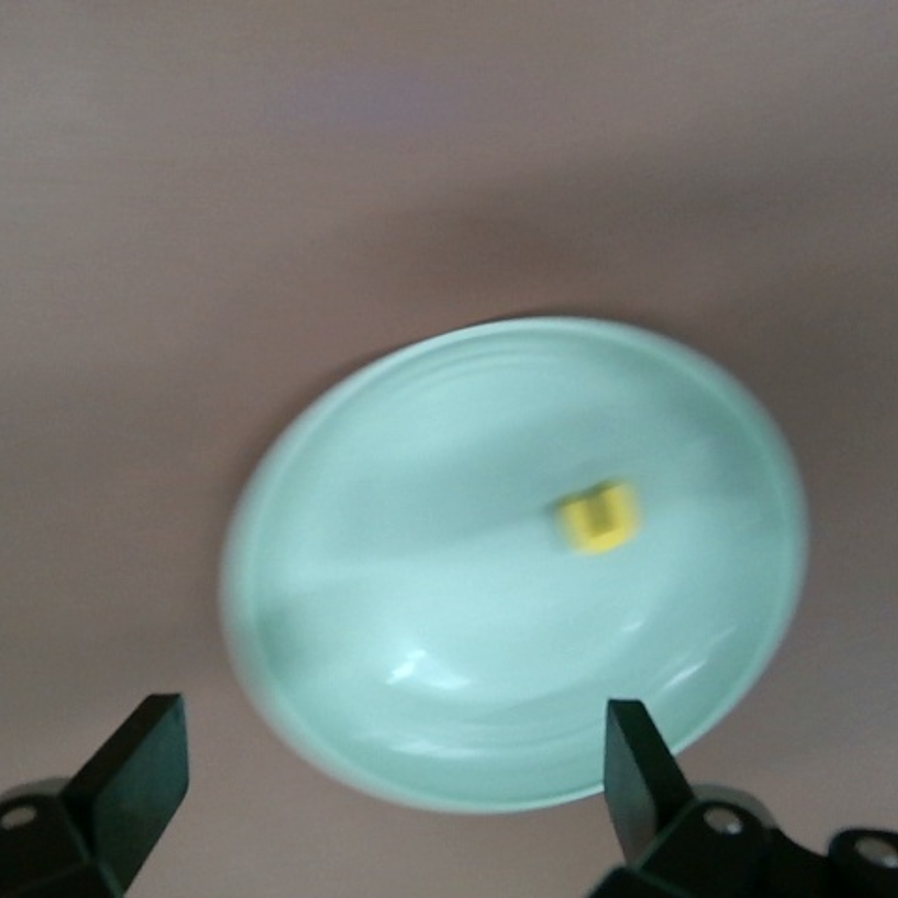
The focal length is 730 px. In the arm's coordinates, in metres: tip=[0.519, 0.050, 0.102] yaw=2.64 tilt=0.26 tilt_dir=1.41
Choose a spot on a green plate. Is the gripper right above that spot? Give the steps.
Green plate: pixel (390, 562)
Where the gripper would land: (391, 523)
Offset right in the image ≈ -0.002 m
Offset up in the image ≈ -0.016 m
Image right, in the arm's axes = (cos(yaw), sin(yaw)) = (cos(2.64), sin(2.64)) = (-0.877, 0.481)
Image up, in the arm's axes = (-sin(yaw), cos(yaw)) = (-0.481, -0.877)
Move = offset right × image right + offset up × image up = -0.002 × (-0.877, 0.481) + (-0.016) × (-0.481, -0.877) = (0.009, 0.013) m
Target = tip + move = (0.519, 0.050) + (0.009, 0.013) = (0.528, 0.063) m
Length of the move = √(0.009² + 0.013²) = 0.016 m
Lined up (within 0.02 m)? 0.016 < 0.02, so yes
